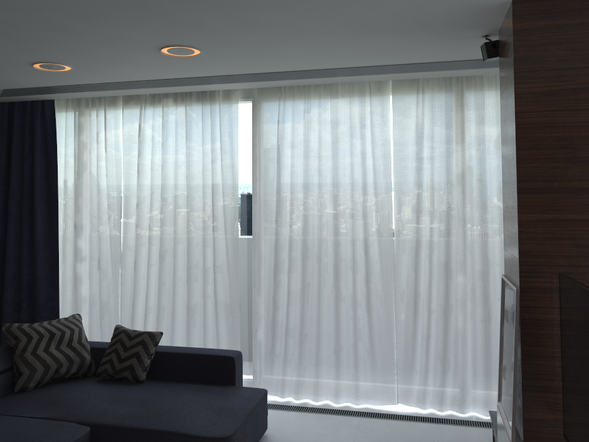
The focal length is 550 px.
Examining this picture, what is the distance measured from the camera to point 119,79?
13.7 feet

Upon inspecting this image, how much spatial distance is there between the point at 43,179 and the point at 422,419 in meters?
3.84

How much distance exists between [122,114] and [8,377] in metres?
2.33

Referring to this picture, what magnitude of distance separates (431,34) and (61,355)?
3.32 m

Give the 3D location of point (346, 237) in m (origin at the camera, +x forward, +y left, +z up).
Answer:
(4.50, -0.42, -0.13)

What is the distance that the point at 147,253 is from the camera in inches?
195

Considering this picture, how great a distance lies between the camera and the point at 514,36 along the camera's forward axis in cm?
255

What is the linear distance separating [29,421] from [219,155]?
2.41 metres

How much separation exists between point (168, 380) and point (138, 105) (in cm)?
237

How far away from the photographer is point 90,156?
5001 millimetres

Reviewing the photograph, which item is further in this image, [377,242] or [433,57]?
[377,242]

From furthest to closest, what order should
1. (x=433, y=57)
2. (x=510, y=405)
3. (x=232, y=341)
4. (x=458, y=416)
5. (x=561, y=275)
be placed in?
(x=232, y=341)
(x=458, y=416)
(x=433, y=57)
(x=510, y=405)
(x=561, y=275)

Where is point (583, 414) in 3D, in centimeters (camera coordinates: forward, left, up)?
(217, -109, -73)

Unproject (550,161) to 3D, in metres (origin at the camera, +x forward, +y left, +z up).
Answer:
(2.54, -1.17, 0.28)

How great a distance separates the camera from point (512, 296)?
276cm

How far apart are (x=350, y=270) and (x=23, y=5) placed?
2.95 meters

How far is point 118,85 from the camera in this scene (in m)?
4.36

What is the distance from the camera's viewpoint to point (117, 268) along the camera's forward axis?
197 inches

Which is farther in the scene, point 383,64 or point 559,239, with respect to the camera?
point 383,64

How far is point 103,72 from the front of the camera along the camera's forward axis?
3935 millimetres

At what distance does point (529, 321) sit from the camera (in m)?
2.59

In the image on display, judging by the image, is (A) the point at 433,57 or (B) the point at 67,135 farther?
(B) the point at 67,135

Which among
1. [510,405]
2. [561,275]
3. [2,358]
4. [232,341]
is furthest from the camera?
[232,341]
